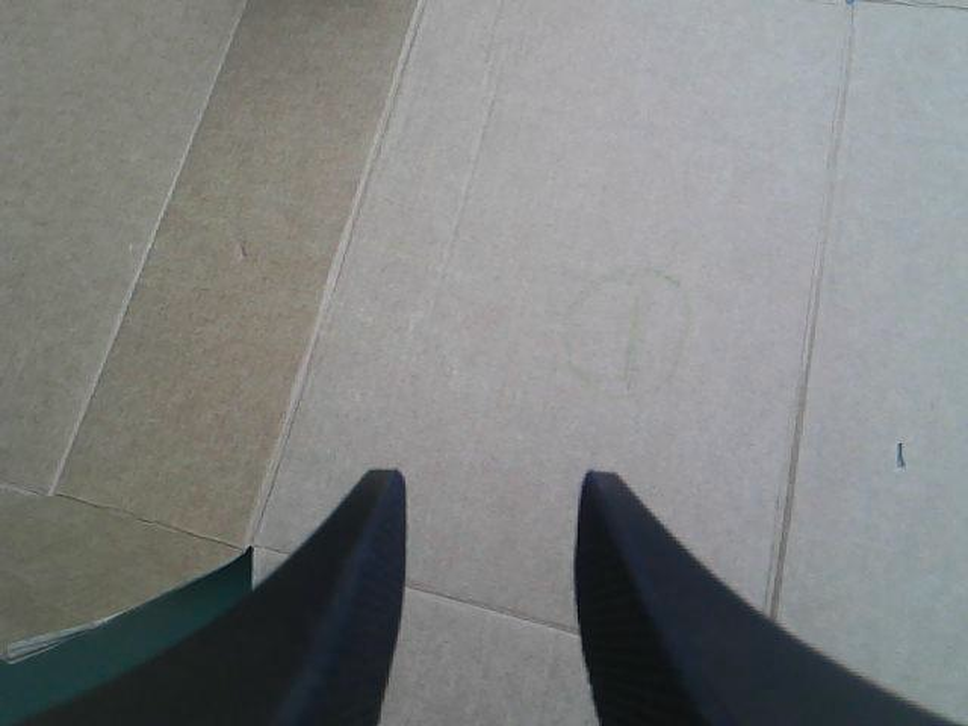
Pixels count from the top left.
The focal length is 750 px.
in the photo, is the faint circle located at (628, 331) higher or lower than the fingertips higher
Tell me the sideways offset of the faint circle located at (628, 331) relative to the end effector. 5.5cm right
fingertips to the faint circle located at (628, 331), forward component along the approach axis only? about 16.9cm
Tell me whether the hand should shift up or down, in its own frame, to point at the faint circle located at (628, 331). down
